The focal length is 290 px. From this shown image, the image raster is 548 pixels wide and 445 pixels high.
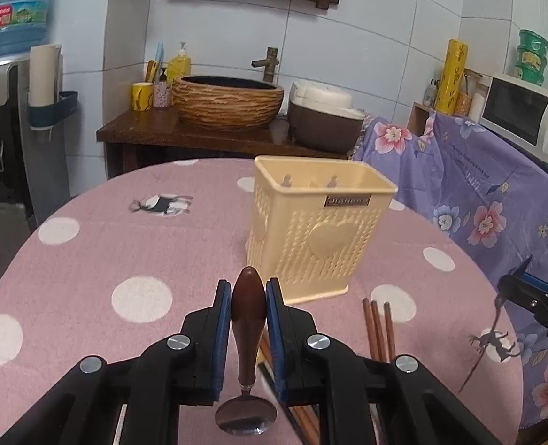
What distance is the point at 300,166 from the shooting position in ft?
0.999

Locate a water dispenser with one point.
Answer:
(4, 125)

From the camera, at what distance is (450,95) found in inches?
39.44

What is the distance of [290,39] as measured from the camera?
1.038m

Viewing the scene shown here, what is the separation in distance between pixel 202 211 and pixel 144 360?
412mm

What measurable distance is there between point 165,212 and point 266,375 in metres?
0.304

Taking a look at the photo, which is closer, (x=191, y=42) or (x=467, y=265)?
(x=467, y=265)

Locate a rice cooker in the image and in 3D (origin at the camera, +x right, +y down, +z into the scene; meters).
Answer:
[323,115], at (0.143, -0.296, 0.760)

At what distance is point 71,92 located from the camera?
2.173 feet

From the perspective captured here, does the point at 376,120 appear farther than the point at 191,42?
No

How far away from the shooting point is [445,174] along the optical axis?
98.4 centimetres

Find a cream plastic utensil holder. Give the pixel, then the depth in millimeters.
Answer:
(319,228), 269 millimeters

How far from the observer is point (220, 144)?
2.633 feet

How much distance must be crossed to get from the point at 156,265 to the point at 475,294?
1.667 ft

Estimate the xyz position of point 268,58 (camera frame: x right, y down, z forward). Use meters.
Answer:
(-0.009, -0.640, 1.001)

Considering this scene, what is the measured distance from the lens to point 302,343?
0.081m

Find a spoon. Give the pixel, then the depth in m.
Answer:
[248, 322], 0.116 m

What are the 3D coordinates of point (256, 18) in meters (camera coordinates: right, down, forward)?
(-0.053, -0.843, 0.972)

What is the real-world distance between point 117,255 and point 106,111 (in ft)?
2.262

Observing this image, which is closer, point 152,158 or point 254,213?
point 254,213

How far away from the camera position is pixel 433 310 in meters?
0.358

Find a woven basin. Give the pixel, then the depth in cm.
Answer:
(227,101), 76.8 cm
